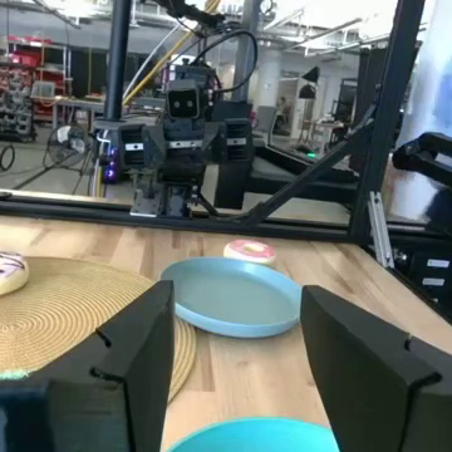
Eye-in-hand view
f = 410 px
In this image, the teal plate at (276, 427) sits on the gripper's right.
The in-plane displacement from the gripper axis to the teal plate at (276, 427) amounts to 3.6 cm right and 16.3 cm down.
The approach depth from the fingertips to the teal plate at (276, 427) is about 11.4 cm.
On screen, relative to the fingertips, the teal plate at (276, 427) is lower.
